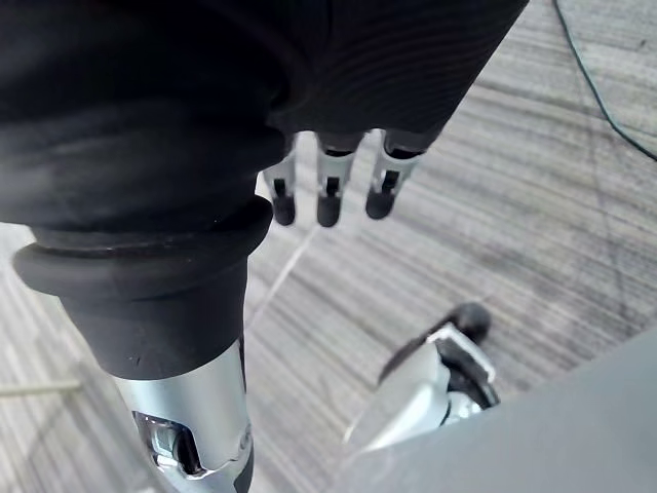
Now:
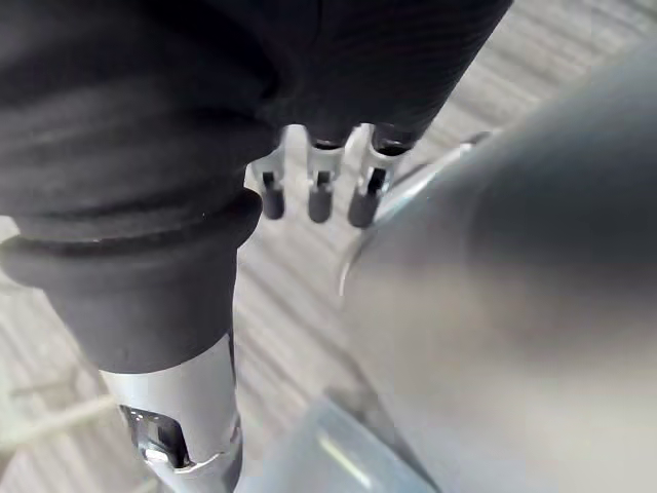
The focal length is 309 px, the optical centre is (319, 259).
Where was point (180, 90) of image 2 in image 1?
on the gripper
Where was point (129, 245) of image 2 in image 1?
on the gripper
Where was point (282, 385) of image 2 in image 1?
out of view
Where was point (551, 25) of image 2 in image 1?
[470, 151]
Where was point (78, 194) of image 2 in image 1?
on the gripper
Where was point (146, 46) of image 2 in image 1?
on the gripper
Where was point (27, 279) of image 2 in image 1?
on the gripper
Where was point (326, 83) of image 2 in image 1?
on the gripper
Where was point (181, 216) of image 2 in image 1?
on the gripper
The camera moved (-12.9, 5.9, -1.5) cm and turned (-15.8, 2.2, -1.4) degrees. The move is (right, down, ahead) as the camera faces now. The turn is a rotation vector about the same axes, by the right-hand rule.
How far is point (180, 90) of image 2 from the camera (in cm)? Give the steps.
Same point in image 1: it moves with the camera, so can't triangulate
Depth ≈ 4.0 cm
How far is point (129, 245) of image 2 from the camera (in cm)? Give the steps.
Same point in image 1: it moves with the camera, so can't triangulate
Depth ≈ 5.0 cm
